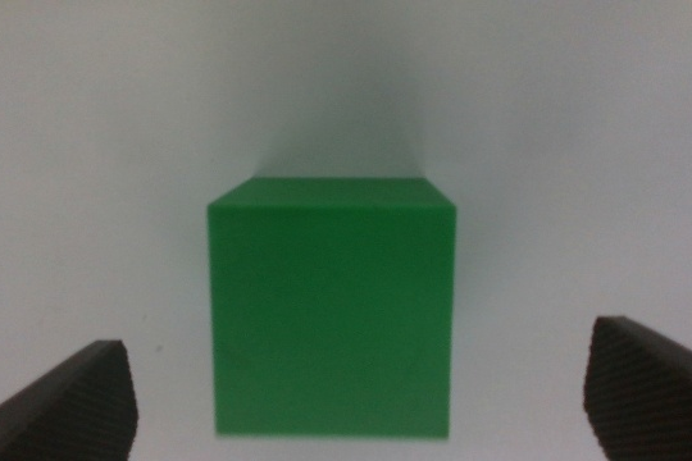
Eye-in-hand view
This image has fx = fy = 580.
1. fingertips to the green cube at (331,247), full move in tool frame pls
I need it in centimeters. Round it.
left by 0 centimeters, up by 3 centimeters and forward by 1 centimeter
